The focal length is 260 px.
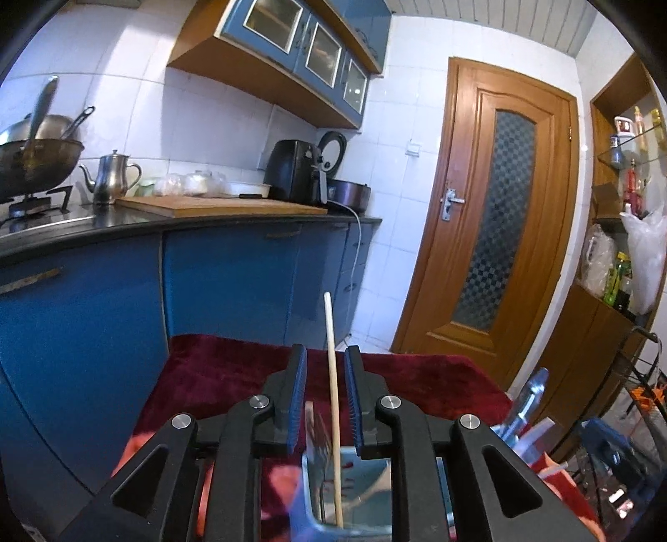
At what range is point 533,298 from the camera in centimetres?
111.2

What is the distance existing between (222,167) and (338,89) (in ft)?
2.215

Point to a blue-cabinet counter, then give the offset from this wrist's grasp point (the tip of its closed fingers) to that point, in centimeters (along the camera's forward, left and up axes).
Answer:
(236, 278), offset (47.7, 22.4, 5.3)

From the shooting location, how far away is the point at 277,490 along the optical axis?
7.51 inches

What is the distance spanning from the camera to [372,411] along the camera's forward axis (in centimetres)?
7.5

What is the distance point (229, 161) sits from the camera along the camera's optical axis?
1001 millimetres

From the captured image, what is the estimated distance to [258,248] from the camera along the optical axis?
0.643 m

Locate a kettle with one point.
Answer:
(111, 177)

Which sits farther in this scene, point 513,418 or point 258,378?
point 258,378

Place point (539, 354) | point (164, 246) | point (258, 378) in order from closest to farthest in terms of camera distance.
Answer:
point (258, 378), point (164, 246), point (539, 354)

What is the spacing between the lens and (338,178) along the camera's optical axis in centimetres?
149.2

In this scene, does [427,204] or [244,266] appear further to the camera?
[427,204]

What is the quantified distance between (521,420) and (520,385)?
1.508 metres

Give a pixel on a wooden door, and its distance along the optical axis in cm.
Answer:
(500, 217), 112.2 cm

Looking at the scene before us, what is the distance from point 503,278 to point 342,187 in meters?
1.014

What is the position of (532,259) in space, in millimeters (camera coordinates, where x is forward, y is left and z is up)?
(1080, -1127, 141)

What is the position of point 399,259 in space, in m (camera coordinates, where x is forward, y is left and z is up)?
(1.450, -0.419, 0.153)

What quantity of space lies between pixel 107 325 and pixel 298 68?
3.363 ft

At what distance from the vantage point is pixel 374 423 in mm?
71

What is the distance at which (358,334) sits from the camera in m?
1.681
